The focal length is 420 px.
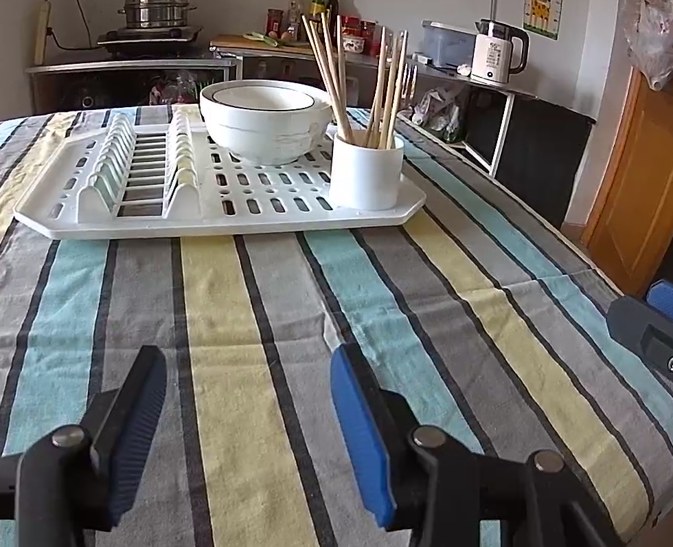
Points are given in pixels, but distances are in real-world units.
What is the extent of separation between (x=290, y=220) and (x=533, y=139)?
1831 mm

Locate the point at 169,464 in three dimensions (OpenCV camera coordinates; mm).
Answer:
(-74, 92, 174)

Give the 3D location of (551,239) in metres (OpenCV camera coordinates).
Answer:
(0.252, -0.034, 0.444)

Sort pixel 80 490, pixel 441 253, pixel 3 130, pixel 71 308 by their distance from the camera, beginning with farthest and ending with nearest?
1. pixel 3 130
2. pixel 441 253
3. pixel 71 308
4. pixel 80 490

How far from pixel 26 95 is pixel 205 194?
123.4 cm

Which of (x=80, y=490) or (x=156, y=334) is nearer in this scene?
(x=80, y=490)

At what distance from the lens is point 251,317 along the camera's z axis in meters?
0.267

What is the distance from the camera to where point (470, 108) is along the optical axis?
1.789m

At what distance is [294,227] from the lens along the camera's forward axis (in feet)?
1.124

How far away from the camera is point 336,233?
369 millimetres

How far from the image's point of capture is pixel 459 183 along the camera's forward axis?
526 millimetres

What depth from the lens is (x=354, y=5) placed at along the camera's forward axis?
151.7 centimetres

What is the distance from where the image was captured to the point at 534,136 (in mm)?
1774

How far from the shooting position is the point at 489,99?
1.688 m

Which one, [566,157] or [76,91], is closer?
[76,91]

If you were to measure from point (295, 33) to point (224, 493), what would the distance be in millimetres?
1724

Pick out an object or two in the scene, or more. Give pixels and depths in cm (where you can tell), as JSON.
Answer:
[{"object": "white drying rack", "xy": [184, 212], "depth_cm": 32.9}, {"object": "striped tablecloth", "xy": [239, 321], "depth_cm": 26.2}, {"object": "wooden door", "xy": [665, 82]}, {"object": "kettle", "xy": [498, 51], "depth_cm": 128.7}, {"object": "white cup", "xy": [366, 179], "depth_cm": 37.5}, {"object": "steamer pot", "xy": [158, 7], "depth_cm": 114.6}]

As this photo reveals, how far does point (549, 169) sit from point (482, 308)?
1906mm
